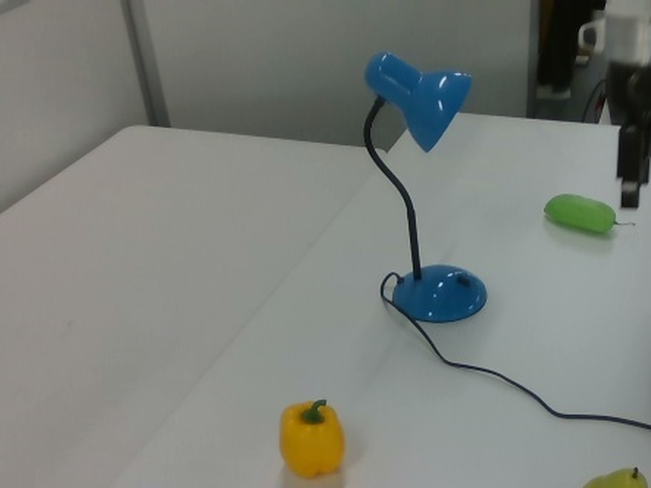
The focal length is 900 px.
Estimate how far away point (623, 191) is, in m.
1.058
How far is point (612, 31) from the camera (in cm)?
99.1
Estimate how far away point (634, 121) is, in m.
1.027
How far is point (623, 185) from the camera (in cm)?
105.4
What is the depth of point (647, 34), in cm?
97.0
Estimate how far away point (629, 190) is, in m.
1.057
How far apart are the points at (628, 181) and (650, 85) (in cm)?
10.7
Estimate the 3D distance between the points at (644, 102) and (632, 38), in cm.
7.3
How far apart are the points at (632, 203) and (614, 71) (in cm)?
15.3
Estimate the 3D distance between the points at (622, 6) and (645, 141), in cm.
15.5
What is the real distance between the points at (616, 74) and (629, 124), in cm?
5.8
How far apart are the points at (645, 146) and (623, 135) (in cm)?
4.8
